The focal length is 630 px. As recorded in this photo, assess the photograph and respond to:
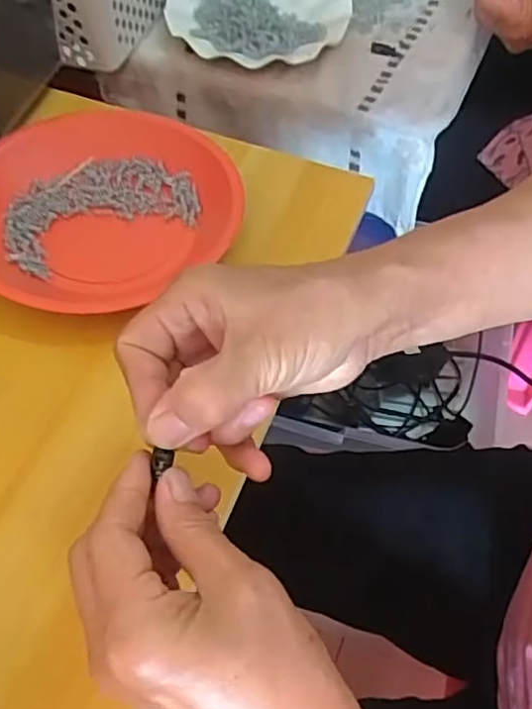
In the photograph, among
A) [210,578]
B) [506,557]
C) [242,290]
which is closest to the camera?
[210,578]

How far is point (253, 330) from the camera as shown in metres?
0.261

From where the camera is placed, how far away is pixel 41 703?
0.303m

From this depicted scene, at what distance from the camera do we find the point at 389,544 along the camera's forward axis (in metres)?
0.479

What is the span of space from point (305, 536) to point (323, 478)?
0.159 ft

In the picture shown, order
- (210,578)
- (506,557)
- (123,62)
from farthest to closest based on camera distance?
1. (123,62)
2. (506,557)
3. (210,578)

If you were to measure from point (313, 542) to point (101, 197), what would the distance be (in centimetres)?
31.2

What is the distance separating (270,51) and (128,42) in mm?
141

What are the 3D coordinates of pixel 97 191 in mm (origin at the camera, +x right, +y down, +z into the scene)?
(-125, -118, 504)

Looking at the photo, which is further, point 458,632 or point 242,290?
point 458,632

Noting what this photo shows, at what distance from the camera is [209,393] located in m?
0.245

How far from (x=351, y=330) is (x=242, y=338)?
0.156 feet

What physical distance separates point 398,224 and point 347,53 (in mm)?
168

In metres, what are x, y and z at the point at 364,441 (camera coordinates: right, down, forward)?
(0.094, 0.085, 0.586)

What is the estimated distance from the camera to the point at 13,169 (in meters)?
0.502

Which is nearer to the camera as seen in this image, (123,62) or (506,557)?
(506,557)

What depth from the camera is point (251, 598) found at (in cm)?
22.0

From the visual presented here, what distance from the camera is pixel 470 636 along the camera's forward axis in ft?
1.496

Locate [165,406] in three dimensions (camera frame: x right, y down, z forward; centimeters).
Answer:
(-3.9, 2.3, 25.5)

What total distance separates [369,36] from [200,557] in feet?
2.057

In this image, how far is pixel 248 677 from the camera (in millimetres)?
204

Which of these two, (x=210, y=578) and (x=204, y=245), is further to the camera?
(x=204, y=245)

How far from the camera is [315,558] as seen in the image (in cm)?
49.1
